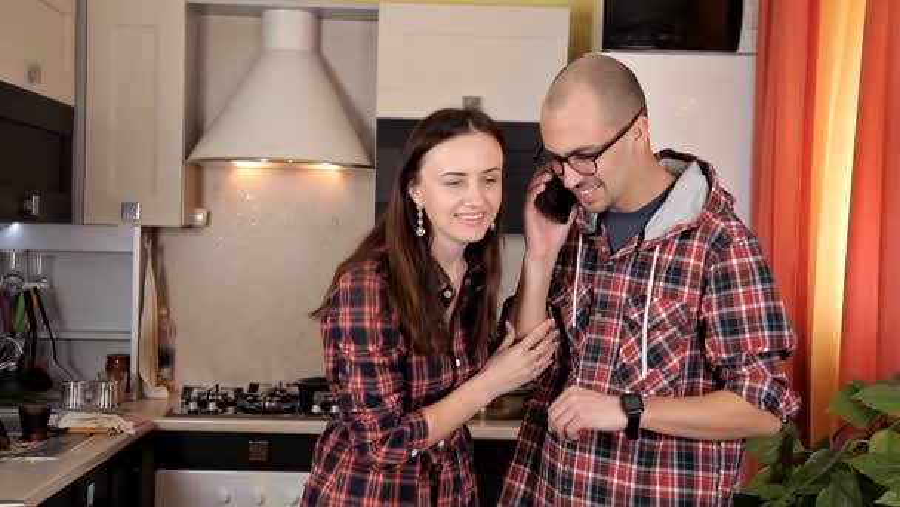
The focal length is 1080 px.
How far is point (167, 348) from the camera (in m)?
3.967
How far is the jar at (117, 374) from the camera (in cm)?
369.3
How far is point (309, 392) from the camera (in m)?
3.598
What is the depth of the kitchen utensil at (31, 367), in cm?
371.5
